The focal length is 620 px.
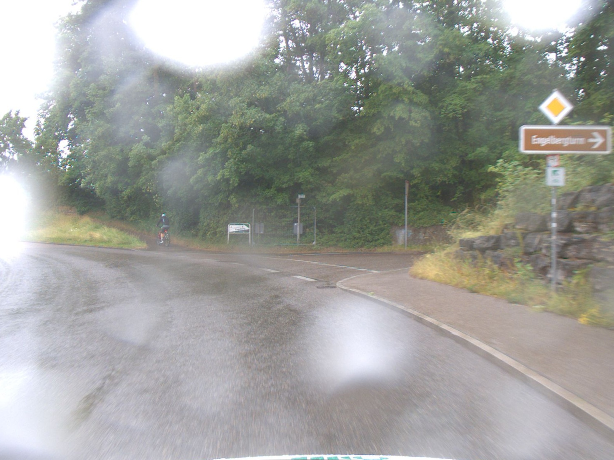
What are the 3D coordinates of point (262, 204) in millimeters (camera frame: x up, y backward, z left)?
(1233, -31355, 2253)

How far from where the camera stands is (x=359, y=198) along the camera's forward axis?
28.8 m

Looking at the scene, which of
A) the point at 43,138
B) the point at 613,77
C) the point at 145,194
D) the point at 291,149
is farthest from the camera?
the point at 43,138

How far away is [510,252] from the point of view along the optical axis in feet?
41.7

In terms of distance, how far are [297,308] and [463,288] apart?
4262mm

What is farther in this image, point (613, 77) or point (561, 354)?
point (613, 77)

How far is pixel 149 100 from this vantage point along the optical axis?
2003 inches

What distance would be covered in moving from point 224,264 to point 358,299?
10.1 m

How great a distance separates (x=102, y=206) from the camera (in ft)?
174

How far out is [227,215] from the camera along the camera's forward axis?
32833 millimetres

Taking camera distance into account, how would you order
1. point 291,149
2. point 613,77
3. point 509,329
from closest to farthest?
point 509,329 < point 613,77 < point 291,149

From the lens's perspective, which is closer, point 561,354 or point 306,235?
point 561,354

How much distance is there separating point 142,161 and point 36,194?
24789 millimetres

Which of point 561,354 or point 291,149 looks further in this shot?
point 291,149

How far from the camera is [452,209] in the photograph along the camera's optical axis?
31.0 meters

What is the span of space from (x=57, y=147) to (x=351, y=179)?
123 ft

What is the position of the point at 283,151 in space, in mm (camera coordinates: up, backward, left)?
(3525, -29208, 1113)

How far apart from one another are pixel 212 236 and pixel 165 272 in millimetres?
15958

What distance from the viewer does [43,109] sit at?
5103 centimetres

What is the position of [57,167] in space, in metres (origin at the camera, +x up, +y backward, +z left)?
(5.28, -55.04, 22.16)

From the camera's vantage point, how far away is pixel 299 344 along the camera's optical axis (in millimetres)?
8005

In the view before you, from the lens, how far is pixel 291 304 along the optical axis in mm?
12061

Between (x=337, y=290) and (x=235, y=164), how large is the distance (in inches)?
651
